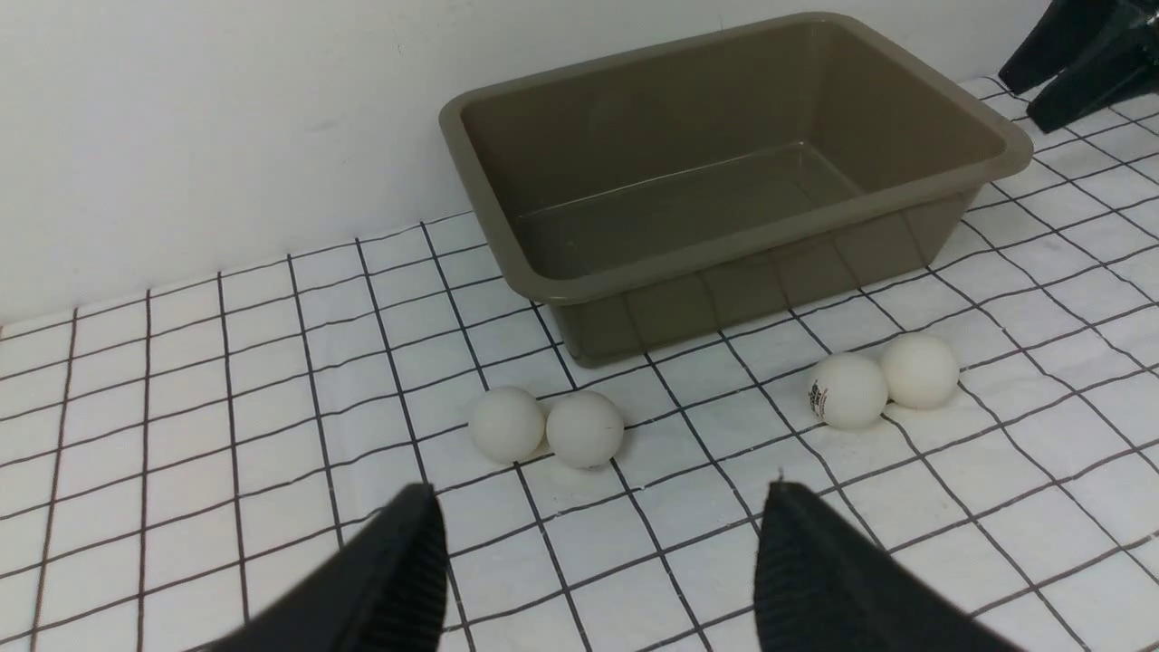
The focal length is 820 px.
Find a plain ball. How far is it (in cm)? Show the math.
Position in the image: (585, 422)
Edges: (568, 396), (602, 464)
Size in pixels = √((602 − 568)² + (464 − 396)²) = 76 px
True size ≈ 3.9 cm
Distance = focal length × true size / size in pixels = 820 × 3.9 / 76 = 42.1 cm
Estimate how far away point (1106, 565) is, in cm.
37.7
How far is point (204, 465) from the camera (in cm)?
45.7
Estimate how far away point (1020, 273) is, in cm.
52.8
